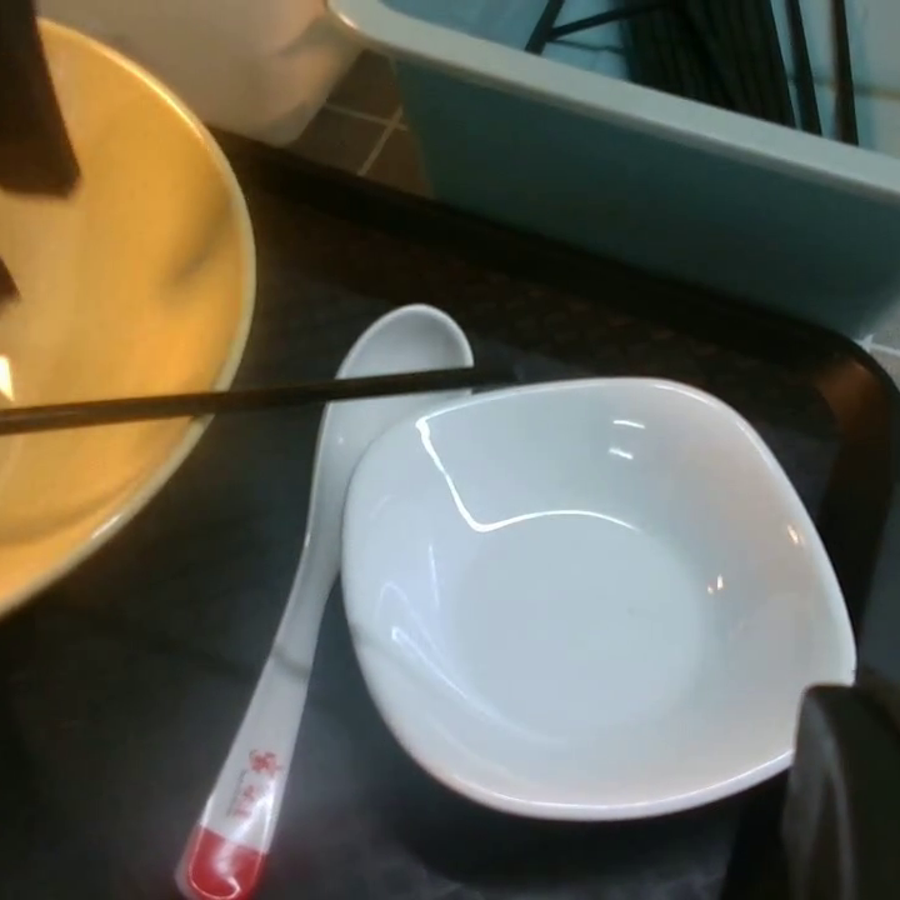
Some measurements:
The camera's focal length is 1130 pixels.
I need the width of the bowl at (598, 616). approximately 125 mm
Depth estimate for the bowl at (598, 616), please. approximately 315 mm
